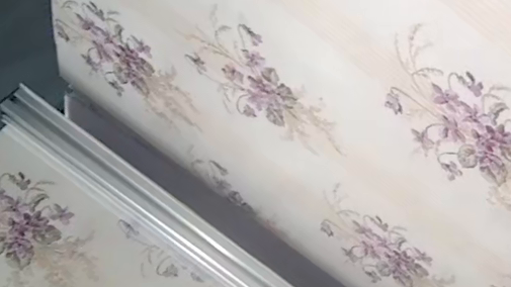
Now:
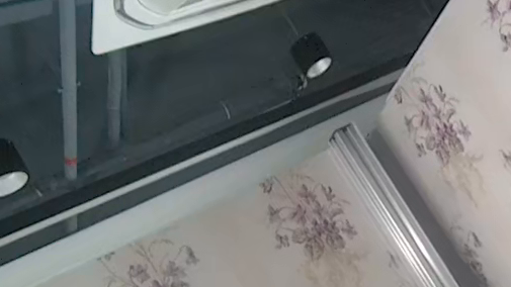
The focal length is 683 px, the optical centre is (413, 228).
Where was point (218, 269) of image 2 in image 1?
out of view
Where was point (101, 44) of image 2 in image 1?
out of view
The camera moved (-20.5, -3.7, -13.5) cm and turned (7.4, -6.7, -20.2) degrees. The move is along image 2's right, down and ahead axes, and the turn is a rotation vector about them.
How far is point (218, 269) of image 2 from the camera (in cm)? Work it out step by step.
In image 1: out of view, so can't triangulate
Depth by eye ~ 85.3 cm
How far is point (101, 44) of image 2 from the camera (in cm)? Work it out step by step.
In image 1: out of view, so can't triangulate
Depth by eye ~ 238.8 cm
